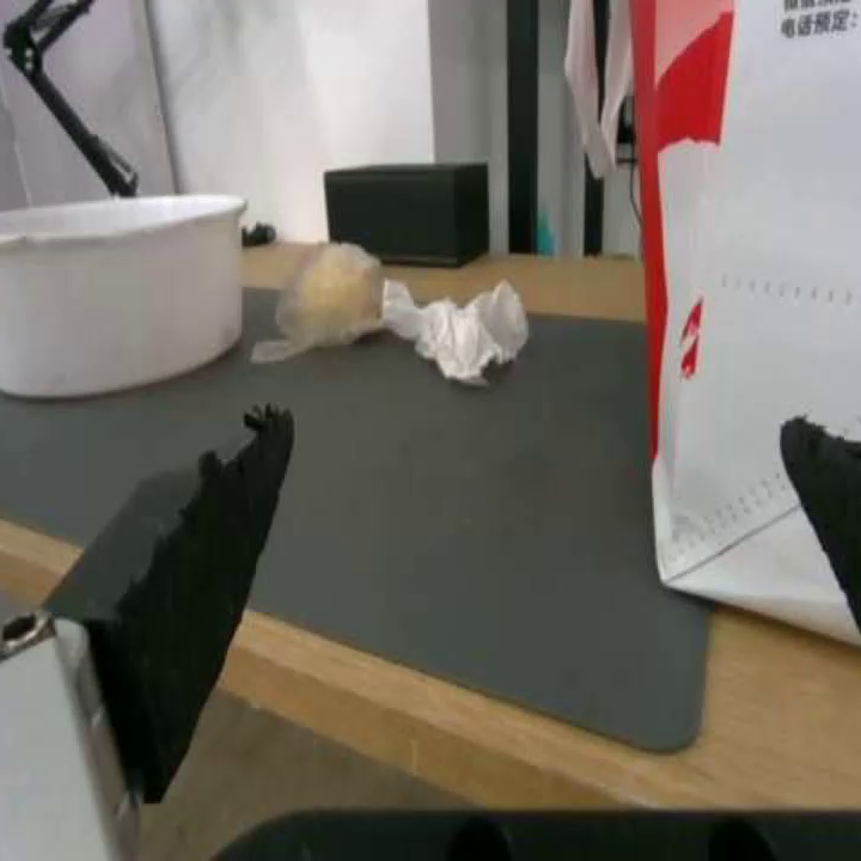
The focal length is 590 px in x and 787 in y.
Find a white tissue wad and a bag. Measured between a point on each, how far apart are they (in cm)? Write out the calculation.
White tissue wad: pixel (468, 339), depth ~ 44.9 cm
Bag: pixel (850, 157), depth ~ 18.3 cm
Difference across the image ~ 12.9 cm
Depth difference = 44.9 - 18.3 = 26.6 cm
Total distance = sqrt(difference across the image**2 + depth difference**2) = sqrt(12.9**2 + 26.6**2) = 29.6 cm
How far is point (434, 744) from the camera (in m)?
0.20
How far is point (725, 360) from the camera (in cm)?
21.7
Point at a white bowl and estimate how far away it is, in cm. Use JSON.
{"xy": [97, 297], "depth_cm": 41.6}
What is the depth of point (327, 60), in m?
0.91
